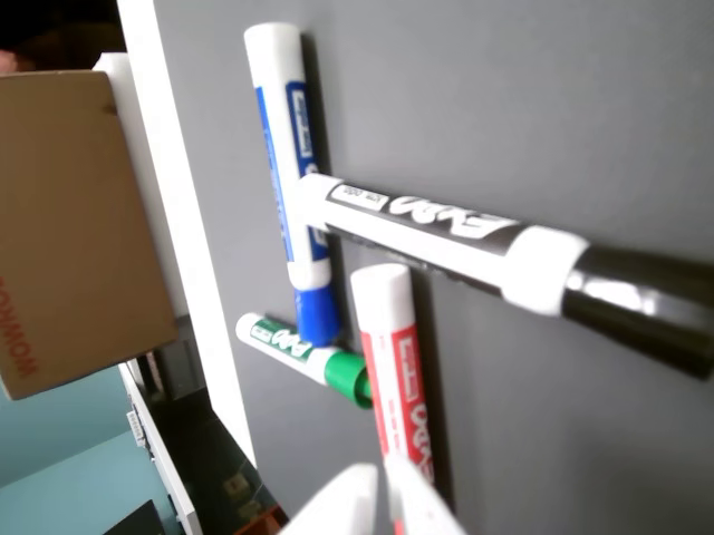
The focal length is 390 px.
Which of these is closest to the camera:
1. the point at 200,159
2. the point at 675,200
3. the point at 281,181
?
the point at 675,200

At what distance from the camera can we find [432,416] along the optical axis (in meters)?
0.135

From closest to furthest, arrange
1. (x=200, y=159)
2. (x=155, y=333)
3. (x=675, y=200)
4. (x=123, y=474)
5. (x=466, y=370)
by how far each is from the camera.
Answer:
(x=675, y=200)
(x=466, y=370)
(x=200, y=159)
(x=155, y=333)
(x=123, y=474)

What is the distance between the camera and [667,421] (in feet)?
0.241

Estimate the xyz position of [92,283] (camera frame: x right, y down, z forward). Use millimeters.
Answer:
(-374, 15, 553)

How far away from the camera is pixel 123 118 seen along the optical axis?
54.2 cm

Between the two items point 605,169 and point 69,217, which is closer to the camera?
point 605,169

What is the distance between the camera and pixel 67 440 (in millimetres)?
2744

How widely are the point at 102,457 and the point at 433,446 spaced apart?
344.9 cm

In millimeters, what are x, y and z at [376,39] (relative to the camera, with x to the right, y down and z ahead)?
(6, -62, 103)

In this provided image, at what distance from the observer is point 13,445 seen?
8.362 feet

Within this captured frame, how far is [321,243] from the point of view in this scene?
147mm

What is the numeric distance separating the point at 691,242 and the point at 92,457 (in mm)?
3585

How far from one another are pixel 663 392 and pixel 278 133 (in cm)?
12.5

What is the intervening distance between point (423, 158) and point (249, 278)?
0.528 ft

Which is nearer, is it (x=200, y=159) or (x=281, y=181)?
(x=281, y=181)

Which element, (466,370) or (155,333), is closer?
(466,370)

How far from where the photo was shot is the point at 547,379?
0.093 m

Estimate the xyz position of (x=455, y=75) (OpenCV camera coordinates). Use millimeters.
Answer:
(23, -45, 89)

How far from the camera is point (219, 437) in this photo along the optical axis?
2.682m

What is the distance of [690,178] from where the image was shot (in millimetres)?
61

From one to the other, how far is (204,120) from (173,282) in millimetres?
462

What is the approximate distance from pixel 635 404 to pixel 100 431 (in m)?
3.581
